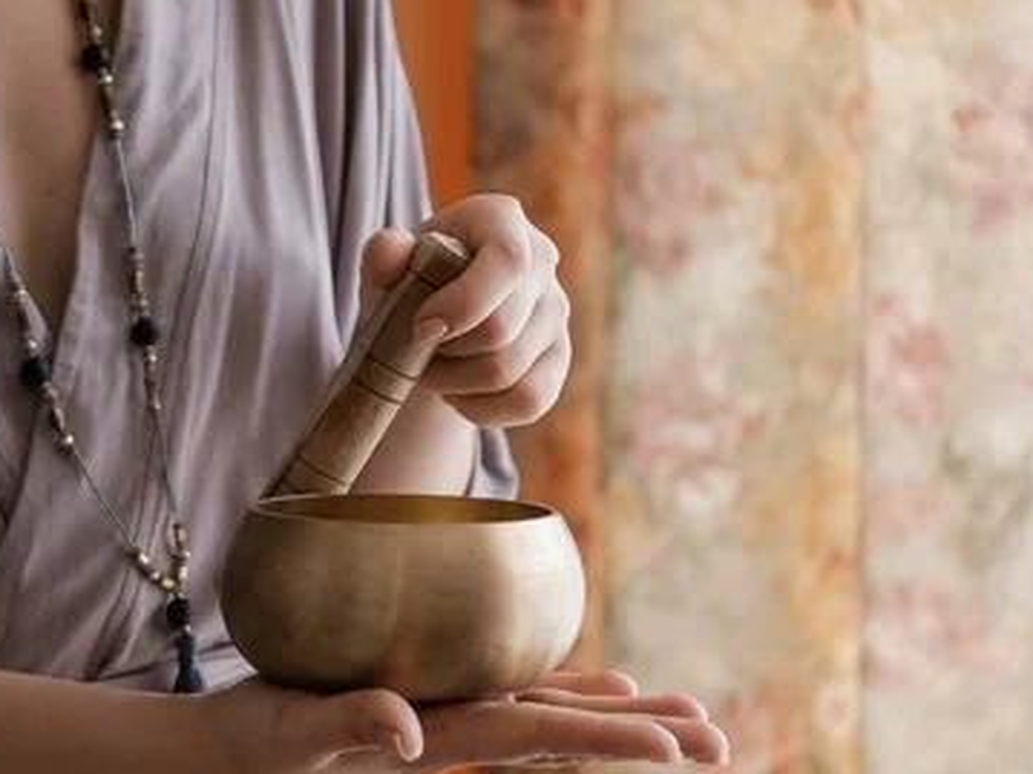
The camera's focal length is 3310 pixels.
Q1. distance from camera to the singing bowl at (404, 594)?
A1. 106.4 cm.

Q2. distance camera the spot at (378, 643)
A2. 106.7 cm.

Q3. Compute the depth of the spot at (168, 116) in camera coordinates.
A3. 125.0 cm.

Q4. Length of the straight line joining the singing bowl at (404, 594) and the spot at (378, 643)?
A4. 1.8 cm.

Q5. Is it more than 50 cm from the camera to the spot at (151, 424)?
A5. Yep.

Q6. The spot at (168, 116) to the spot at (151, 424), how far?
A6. 12.0 cm.

